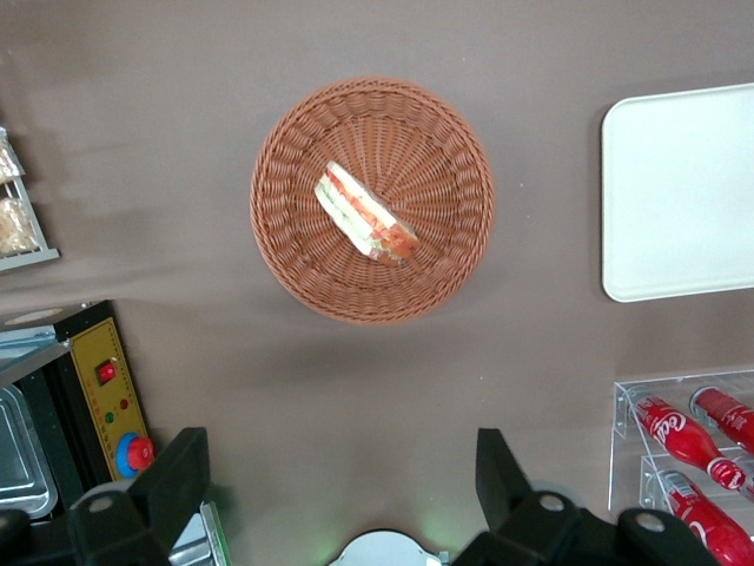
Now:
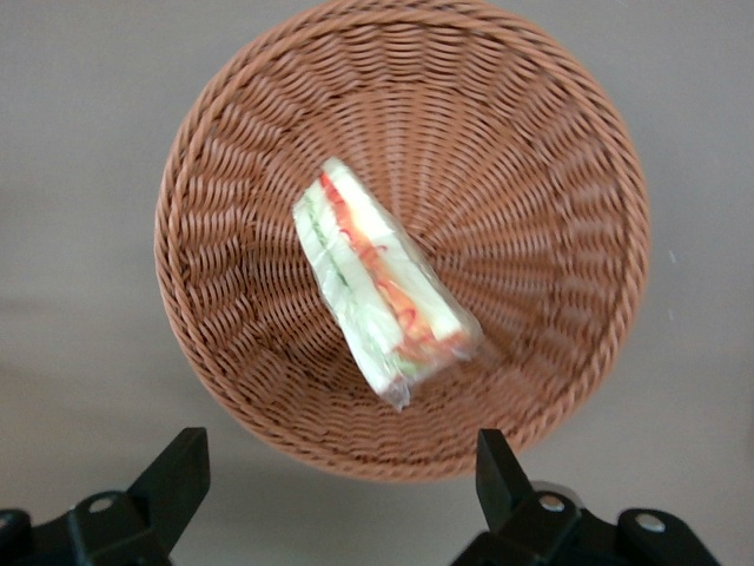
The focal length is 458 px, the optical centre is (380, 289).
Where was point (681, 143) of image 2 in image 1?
[511, 124]
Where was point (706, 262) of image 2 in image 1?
[540, 185]
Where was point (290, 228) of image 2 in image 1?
[314, 200]
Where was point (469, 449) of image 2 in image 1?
[425, 300]
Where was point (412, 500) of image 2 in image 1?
[405, 349]
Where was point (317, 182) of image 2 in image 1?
[324, 174]
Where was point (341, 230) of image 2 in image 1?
[340, 194]
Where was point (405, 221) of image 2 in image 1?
[372, 187]
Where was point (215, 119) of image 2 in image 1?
[272, 151]
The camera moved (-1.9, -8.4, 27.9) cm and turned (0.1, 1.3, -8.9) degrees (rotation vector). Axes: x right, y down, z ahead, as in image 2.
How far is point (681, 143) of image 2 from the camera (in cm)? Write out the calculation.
Same point in image 1: (511, 124)
Lens distortion: small
Corrected for the turn = (511, 124) rotated by (-0.1, -1.3, 8.9) degrees = (523, 147)
Parallax in x = 523 − 681 = -158 px
Pixels from centre = 523 − 380 = 143 px
Depth = (focal length × move right − pixels from centre × move ahead) ÷ parallax = (458 × (-1.9) − 143 × 27.9) ÷ (-158) = (-870.2 − 3989.7) ÷ (-158) = -4859.9 ÷ (-158) = 30.8 cm
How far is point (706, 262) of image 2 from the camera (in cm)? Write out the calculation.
Same point in image 1: (540, 185)
Lens distortion: small
Corrected for the turn = (540, 185) rotated by (-0.1, -1.3, 8.9) degrees = (542, 212)
Parallax in x = 542 − 706 = -164 px
Pixels from centre = 542 − 380 = 162 px
Depth = (focal length × move right − pixels from centre × move ahead) ÷ parallax = (458 × (-1.9) − 162 × 27.9) ÷ (-164) = (-870.2 − 4519.8) ÷ (-164) = -5390 ÷ (-164) = 32.9 cm
